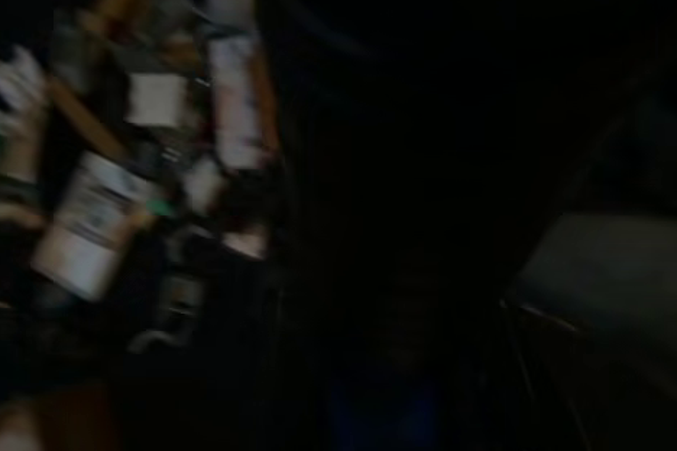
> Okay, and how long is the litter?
Along its longest axis, the litter measures 16.0 centimeters.
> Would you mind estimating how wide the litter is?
The width across the litter works out to 9.6 centimeters.
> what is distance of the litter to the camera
The litter appears at a camera distance of 70.5 centimeters.
